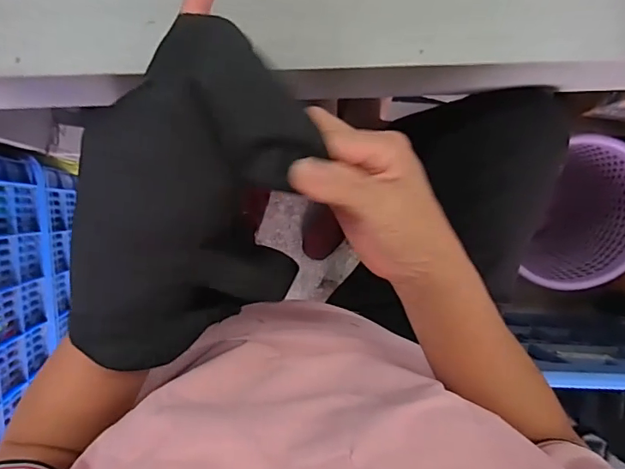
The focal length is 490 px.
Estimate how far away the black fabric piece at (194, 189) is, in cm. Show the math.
Endpoints: (217, 16), (127, 373)
Actual span ≈ 22.0 cm
Apparent span = √((217 − 127)² + (373 − 16)²) = 368 px
Depth = focal length × actual span / apparent span = 490 × 22.0 / 368 = 29.3 cm
